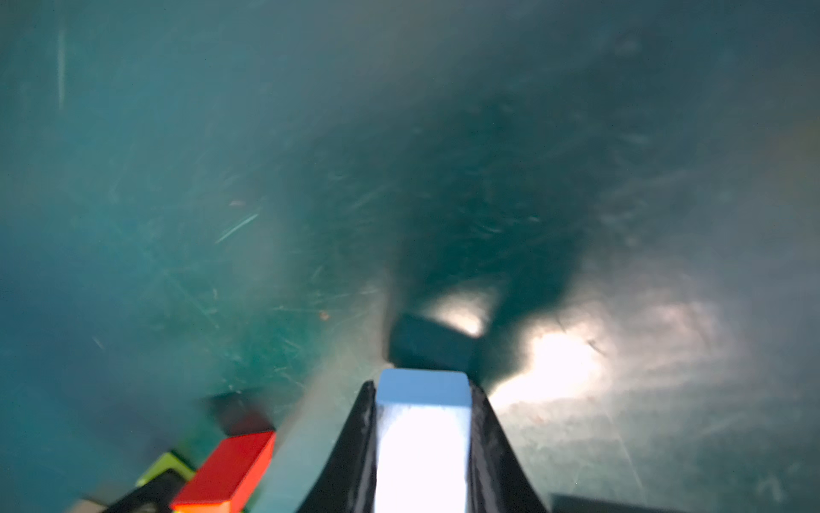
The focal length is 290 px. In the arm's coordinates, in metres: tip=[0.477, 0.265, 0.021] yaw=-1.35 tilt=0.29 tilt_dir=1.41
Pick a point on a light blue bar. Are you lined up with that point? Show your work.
Light blue bar: at (424, 386)
Spot straight below the gripper: (422, 416)
Error right in the picture ≈ 0.001 m
Error up in the picture ≈ 0.015 m
Picture right, in the arm's axes = (cos(yaw), sin(yaw)) = (cos(-1.35), sin(-1.35)) = (0.219, -0.976)
Picture up, in the arm's axes = (-sin(yaw), cos(yaw)) = (0.976, 0.219)
Move = error right * picture right + error up * picture up = 0.001 * (0.219, -0.976) + 0.015 * (0.976, 0.219) = (0.015, 0.002) m
New position = tip + move = (0.477, 0.265) + (0.015, 0.002) = (0.492, 0.267) m
Distance to move = sqrt(0.015^2 + 0.002^2) = 0.015 m
Lined up (within 0.02 m)? 0.015 < 0.02, so yes
